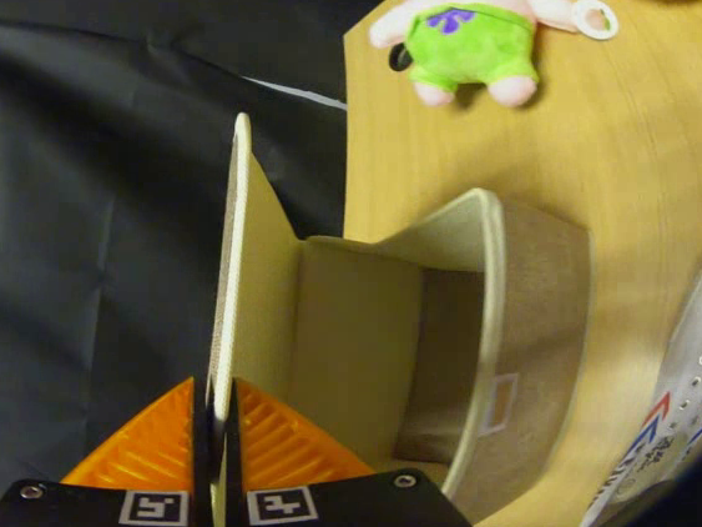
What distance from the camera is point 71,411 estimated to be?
27.39 inches

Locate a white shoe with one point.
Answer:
(697,367)

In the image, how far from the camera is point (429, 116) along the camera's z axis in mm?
493

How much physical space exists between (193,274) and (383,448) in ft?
1.954

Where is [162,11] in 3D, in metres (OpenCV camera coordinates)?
(-0.357, -0.612, 0.642)

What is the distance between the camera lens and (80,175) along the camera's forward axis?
0.684 meters

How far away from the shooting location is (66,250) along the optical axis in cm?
68.5

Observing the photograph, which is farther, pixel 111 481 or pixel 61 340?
pixel 61 340

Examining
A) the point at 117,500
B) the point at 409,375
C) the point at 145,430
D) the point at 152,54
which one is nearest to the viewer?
the point at 117,500

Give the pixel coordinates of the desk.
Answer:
(647, 142)

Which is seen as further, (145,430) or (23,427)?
(23,427)

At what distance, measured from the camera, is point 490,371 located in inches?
7.52

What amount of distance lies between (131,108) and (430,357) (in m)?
0.797

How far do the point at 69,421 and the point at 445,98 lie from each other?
972 mm

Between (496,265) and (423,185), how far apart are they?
317mm

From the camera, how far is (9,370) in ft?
2.066

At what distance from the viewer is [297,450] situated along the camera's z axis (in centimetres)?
10.3

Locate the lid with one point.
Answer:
[233, 267]

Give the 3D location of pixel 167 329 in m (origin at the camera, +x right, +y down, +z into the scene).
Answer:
(-0.372, 0.168, 0.788)

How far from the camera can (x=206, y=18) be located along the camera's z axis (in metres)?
0.679
